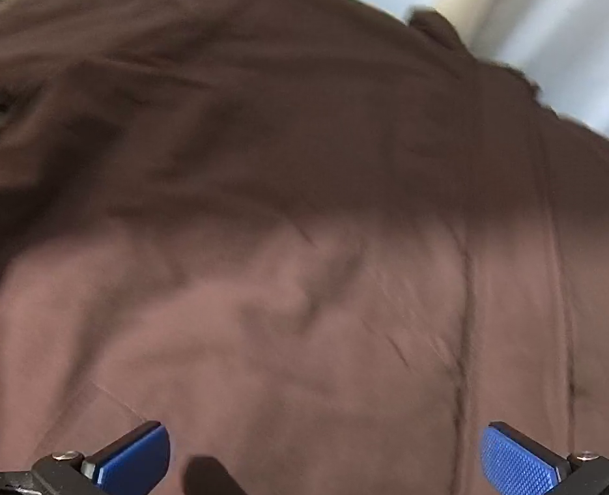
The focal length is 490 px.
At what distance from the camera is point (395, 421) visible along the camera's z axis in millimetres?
185

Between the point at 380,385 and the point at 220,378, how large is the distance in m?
0.065

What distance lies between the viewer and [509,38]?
19.05 inches

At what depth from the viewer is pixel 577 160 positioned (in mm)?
351

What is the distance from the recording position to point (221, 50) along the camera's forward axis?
29.6 centimetres

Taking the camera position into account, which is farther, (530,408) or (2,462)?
(530,408)

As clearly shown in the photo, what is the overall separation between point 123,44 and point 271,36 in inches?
4.20

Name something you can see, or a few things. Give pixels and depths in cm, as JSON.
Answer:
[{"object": "brown garment", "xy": [257, 204], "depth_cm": 23.9}]

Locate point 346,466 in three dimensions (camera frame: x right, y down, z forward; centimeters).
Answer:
(1.5, 8.2, 16.8)

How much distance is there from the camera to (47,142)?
0.207m

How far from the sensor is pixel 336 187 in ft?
0.851

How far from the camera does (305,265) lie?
224 mm

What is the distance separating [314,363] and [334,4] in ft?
0.965

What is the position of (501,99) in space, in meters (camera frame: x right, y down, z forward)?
(0.162, -0.128, 0.371)

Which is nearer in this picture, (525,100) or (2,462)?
(2,462)

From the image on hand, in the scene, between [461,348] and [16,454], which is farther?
[461,348]

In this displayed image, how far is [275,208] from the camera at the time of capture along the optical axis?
0.240 metres

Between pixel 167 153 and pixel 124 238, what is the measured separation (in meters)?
0.057
